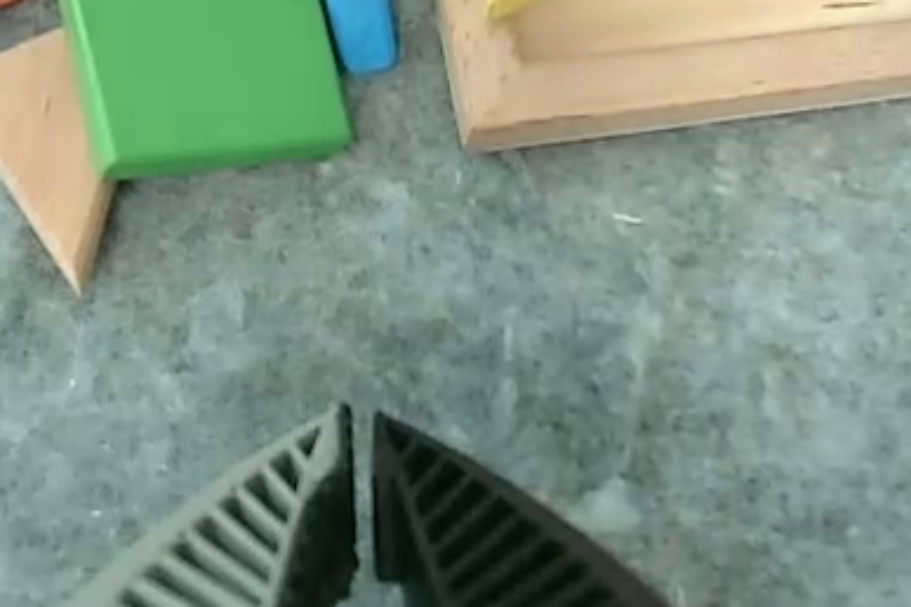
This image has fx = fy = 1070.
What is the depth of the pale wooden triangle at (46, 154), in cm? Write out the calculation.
Physical size: about 3.3 cm
Edge pixels: (0, 52), (93, 258)
Size in the image = sqrt((93 - 0)^2 + (258 - 52)^2) = 226 px
Distance from the camera = focal length * physical size / size in the image = 1070 * 3.3 / 226 = 15.6 cm
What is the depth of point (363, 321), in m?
0.158
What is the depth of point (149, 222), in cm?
15.7
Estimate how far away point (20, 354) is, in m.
0.152
